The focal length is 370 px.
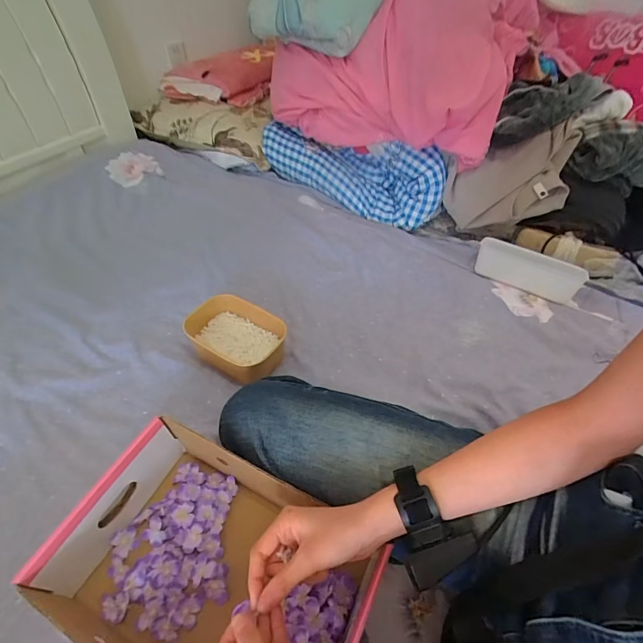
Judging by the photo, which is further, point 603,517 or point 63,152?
point 63,152

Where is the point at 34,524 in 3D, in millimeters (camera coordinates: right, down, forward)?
(-374, 265, 487)

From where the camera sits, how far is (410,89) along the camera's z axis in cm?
92.3

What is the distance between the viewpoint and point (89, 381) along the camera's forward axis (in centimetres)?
62.7

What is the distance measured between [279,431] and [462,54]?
1017 millimetres

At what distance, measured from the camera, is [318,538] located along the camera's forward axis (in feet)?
1.134

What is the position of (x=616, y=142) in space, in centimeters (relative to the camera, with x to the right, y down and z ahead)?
(60.7, -36.8, 76.9)

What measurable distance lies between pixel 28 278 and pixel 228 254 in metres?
0.408

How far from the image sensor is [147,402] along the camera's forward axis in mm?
609

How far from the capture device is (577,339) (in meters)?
0.696

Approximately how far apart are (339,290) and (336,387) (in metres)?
0.251

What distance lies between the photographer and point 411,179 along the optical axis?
964mm

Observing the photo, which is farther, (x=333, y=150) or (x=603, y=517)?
(x=333, y=150)

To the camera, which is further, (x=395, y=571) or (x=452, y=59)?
(x=452, y=59)

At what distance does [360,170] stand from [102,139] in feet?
2.561

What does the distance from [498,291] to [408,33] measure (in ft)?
2.002

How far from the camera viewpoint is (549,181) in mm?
824

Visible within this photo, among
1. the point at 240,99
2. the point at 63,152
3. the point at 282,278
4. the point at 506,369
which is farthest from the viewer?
the point at 240,99

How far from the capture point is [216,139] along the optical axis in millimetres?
1189

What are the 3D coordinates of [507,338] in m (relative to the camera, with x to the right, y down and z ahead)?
(0.345, 0.031, 0.692)

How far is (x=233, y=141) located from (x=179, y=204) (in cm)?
31.1

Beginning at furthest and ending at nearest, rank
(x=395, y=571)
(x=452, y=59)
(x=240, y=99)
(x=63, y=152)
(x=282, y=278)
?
(x=240, y=99) → (x=63, y=152) → (x=452, y=59) → (x=282, y=278) → (x=395, y=571)

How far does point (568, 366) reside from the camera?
25.77 inches
